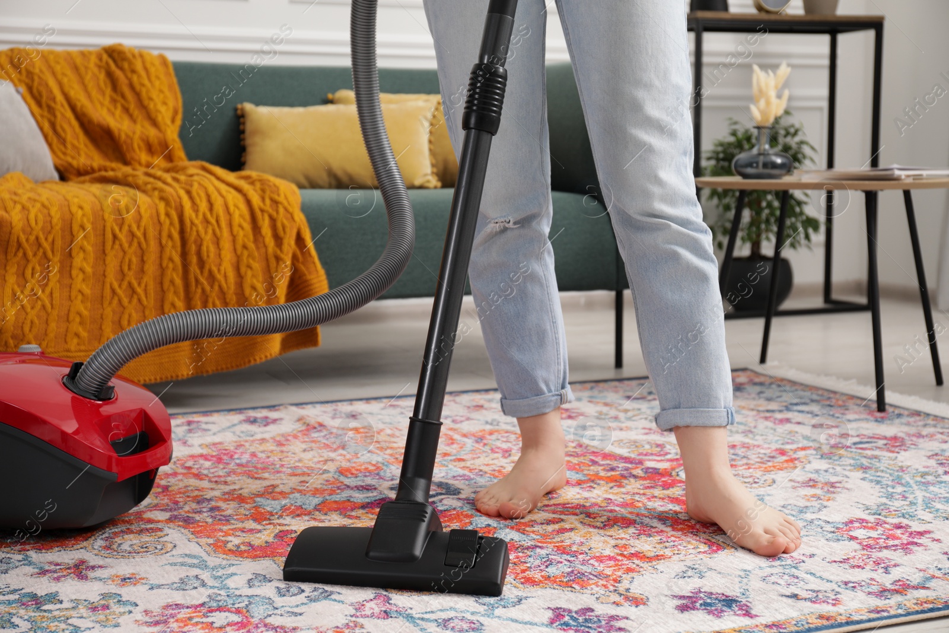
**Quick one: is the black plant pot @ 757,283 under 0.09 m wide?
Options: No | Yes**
No

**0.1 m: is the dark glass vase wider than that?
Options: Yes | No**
Yes

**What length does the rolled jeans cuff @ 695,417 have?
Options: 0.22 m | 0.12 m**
0.12 m

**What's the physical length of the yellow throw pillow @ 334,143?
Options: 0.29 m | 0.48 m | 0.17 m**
0.48 m

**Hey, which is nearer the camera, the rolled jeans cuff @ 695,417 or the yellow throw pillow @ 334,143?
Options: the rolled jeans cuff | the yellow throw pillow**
the rolled jeans cuff

